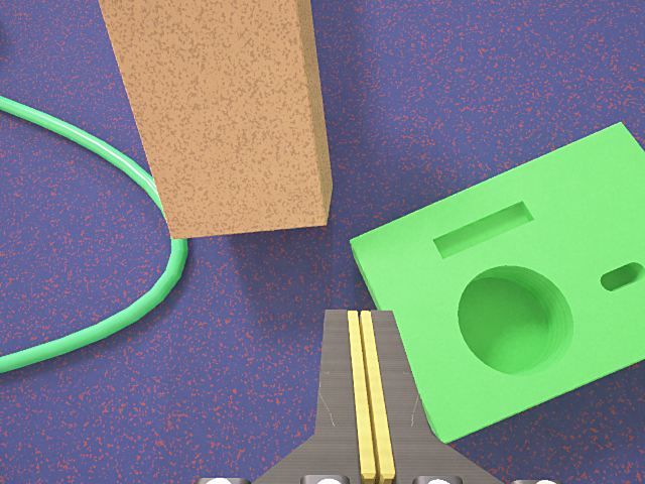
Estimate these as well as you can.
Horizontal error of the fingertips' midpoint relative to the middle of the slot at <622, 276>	8.6 centimetres
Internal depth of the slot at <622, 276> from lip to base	0.8 centimetres
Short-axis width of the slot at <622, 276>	0.6 centimetres
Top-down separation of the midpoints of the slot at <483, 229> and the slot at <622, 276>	4.5 centimetres
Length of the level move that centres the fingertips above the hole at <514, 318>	4.9 centimetres
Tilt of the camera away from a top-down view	18 degrees
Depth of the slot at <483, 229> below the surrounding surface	0.4 centimetres
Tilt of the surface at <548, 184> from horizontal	0 degrees
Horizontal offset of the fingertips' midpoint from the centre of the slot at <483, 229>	5.6 centimetres
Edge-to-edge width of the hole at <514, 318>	3.5 centimetres
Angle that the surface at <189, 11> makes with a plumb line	49 degrees
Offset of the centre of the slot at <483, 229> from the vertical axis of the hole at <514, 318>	3.1 centimetres
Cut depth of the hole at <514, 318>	2.1 centimetres
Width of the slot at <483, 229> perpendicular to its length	0.8 centimetres
